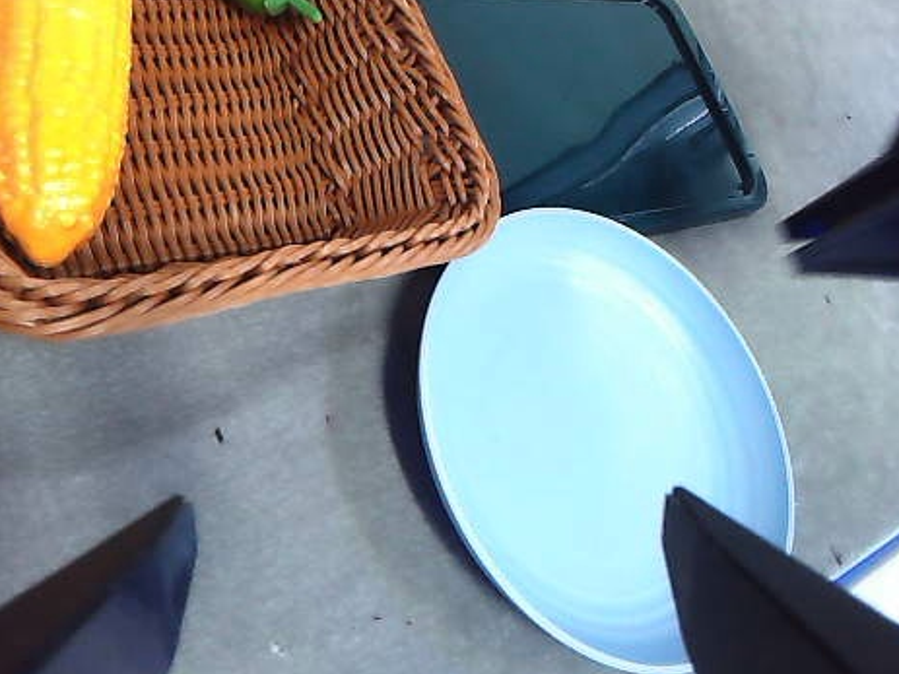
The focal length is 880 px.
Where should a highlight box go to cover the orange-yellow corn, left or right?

left

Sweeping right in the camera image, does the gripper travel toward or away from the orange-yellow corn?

away from

